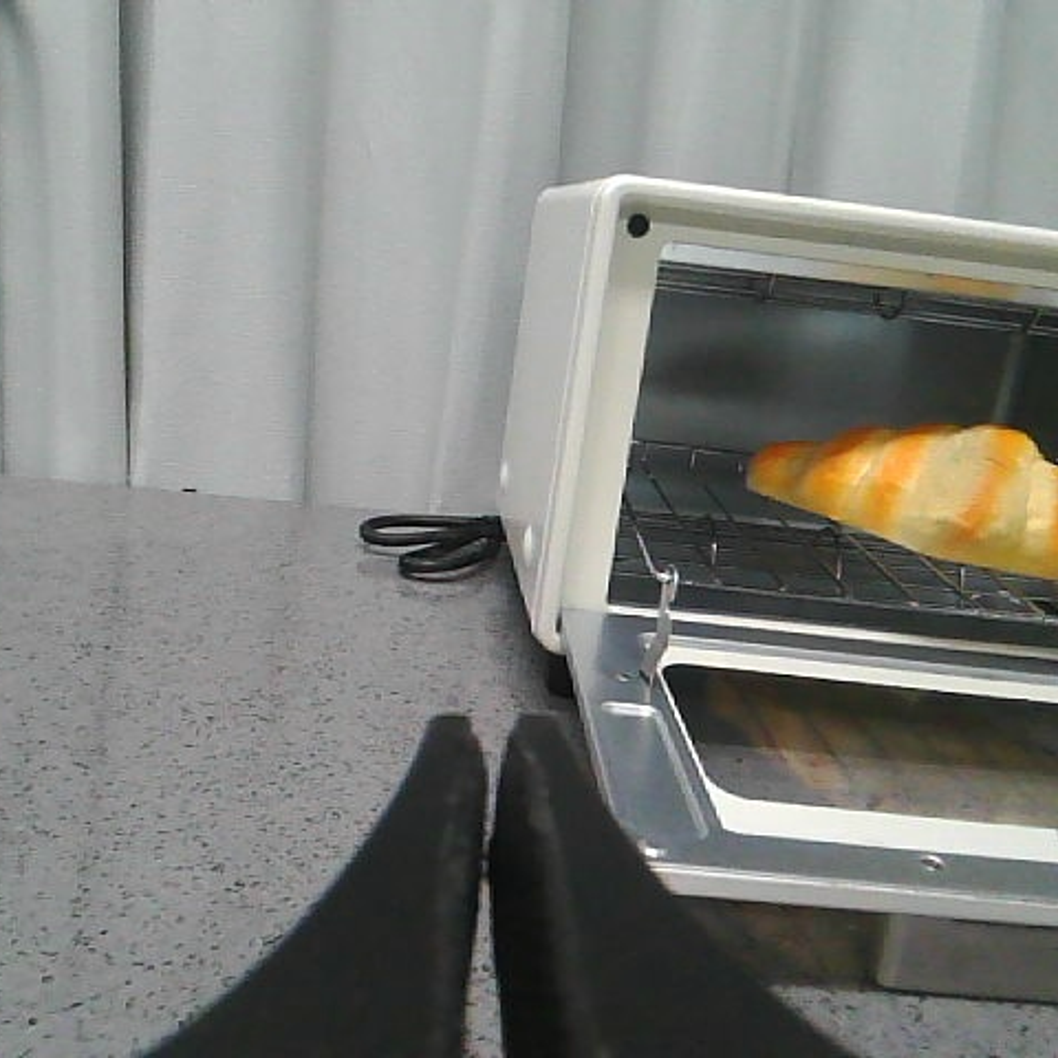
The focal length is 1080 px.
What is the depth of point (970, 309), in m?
0.470
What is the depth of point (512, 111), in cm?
63.0
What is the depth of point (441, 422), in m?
0.673
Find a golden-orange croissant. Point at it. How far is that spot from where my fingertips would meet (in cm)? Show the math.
Where the fingertips would meet: pixel (493, 793), depth ≈ 11.6 cm
Golden-orange croissant: pixel (953, 494), depth ≈ 40.8 cm
Ahead = object depth - fingertip depth = 40.8 - 11.6 = 29.2 cm
Right of the fingertips ≈ 17.1 cm
Down from the fingertips ≈ -2.9 cm
Straight-line distance = √(ahead² + right² + down²) = √(29.2² + 17.1² + (-2.9)²) = 34.0 cm
